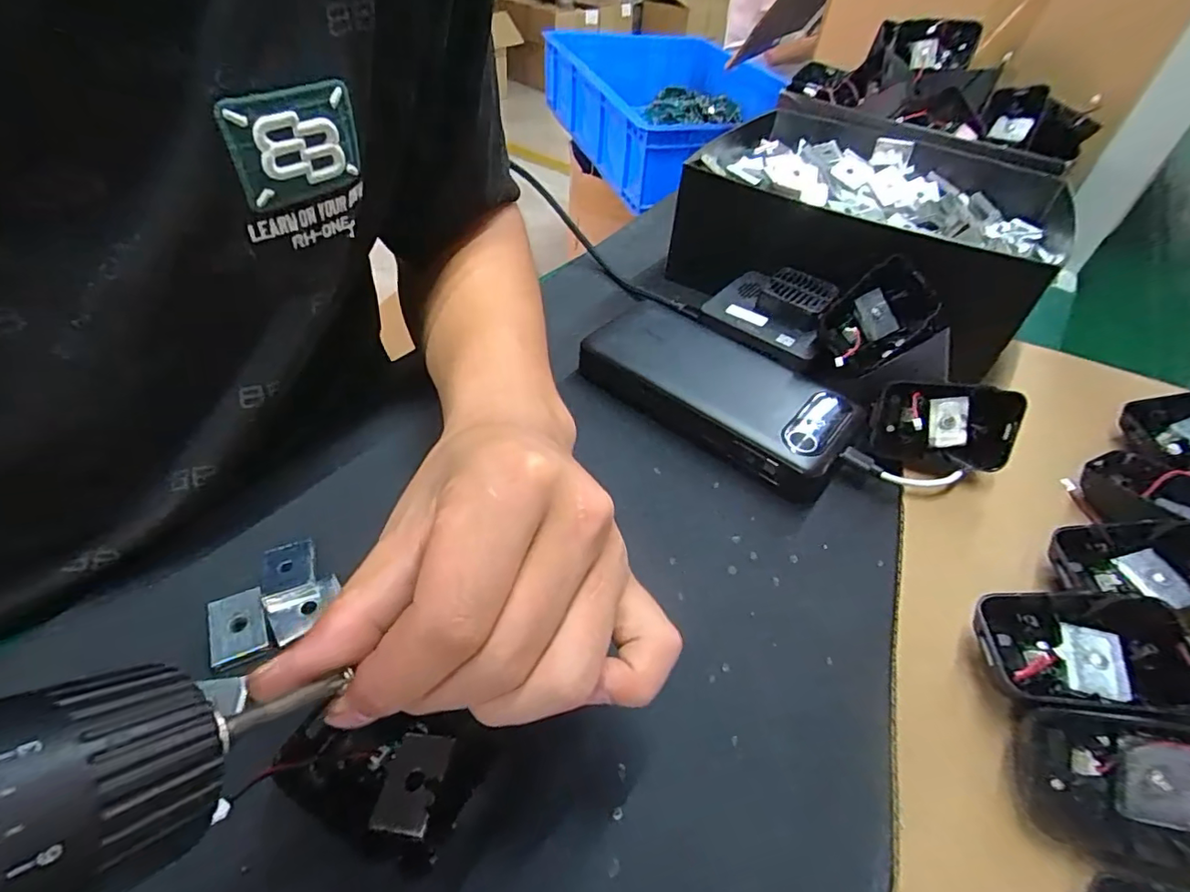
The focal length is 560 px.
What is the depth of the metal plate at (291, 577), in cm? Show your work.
Edge pixels: (302, 540), (302, 616)
Physical size ≈ 3.2 cm
Size in the image = 616 − 540 = 76 px
Depth = focal length × physical size ÷ size in the image = 560 × 3.2 ÷ 76 = 23.6 cm
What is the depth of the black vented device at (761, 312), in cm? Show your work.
Edge pixels: (706, 300), (814, 355)
Physical size ≈ 7.8 cm
Size in the image = √((814 − 706)² + (355 − 300)²) = 121 px
Depth = focal length × physical size ÷ size in the image = 560 × 7.8 ÷ 121 = 36.1 cm
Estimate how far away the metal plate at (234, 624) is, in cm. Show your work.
Edge pixels: (227, 596), (240, 663)
Physical size ≈ 2.7 cm
Size in the image = √((240 − 227)² + (663 − 596)²) = 68 px
Depth = focal length × physical size ÷ size in the image = 560 × 2.7 ÷ 68 = 22.2 cm
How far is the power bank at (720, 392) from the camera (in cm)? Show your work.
Edge pixels: (590, 332), (831, 475)
Physical size ≈ 16.6 cm
Size in the image = √((831 − 590)² + (475 − 332)²) = 280 px
Depth = focal length × physical size ÷ size in the image = 560 × 16.6 ÷ 280 = 33.2 cm
